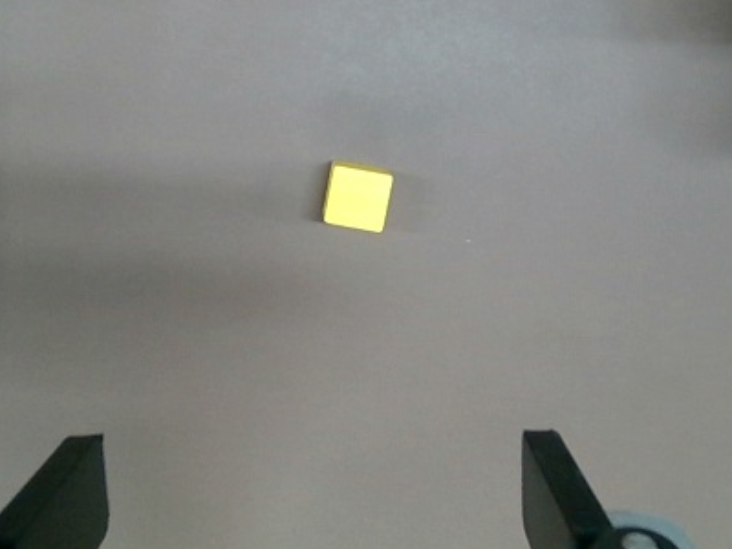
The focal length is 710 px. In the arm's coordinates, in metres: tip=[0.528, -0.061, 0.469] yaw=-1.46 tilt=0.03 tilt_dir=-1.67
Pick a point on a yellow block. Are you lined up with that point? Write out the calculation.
Yellow block: pixel (359, 189)
Spot straight below the gripper: (326, 196)
Offset right in the picture ≈ 0.028 m
Offset up in the picture ≈ 0.006 m
Picture right, in the arm's axes = (cos(yaw), sin(yaw)) = (cos(-1.46), sin(-1.46)) = (0.111, -0.994)
Picture up, in the arm's axes = (-sin(yaw), cos(yaw)) = (0.994, 0.111)
Move = offset right * picture right + offset up * picture up = 0.028 * (0.111, -0.994) + 0.006 * (0.994, 0.111) = (0.009, -0.027) m
New position = tip + move = (0.528, -0.061) + (0.009, -0.027) = (0.537, -0.088) m
Length of the move = sqrt(0.009^2 + (-0.027)^2) = 0.028 m
Lined up (within 0.02 m)? 0.028 >= 0.02, so no
